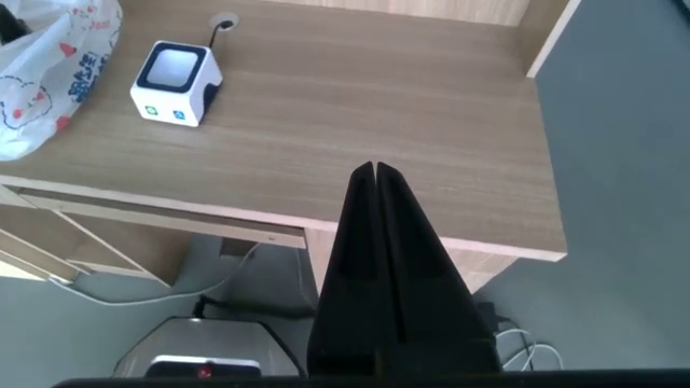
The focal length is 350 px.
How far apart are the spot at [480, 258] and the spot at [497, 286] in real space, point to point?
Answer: Measured point to point, the spot at [480, 258] and the spot at [497, 286] are 75.9 cm apart.
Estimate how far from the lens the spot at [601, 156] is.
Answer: Looking through the camera, the spot at [601, 156] is about 147.7 cm away.
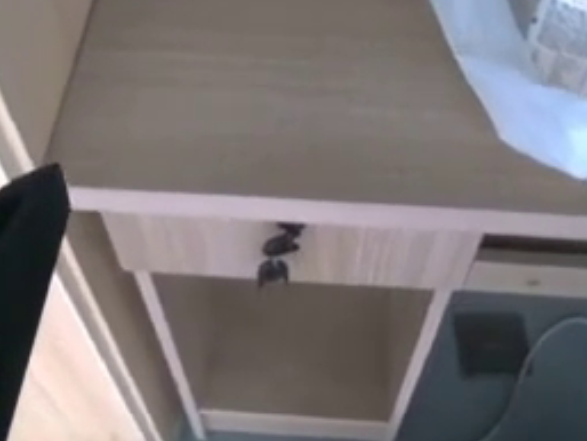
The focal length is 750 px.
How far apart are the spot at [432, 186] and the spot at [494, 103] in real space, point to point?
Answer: Measured point to point, the spot at [432, 186] and the spot at [494, 103] are 7.5 cm apart.
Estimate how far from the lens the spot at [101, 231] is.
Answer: Looking through the camera, the spot at [101, 231] is about 65.8 cm away.
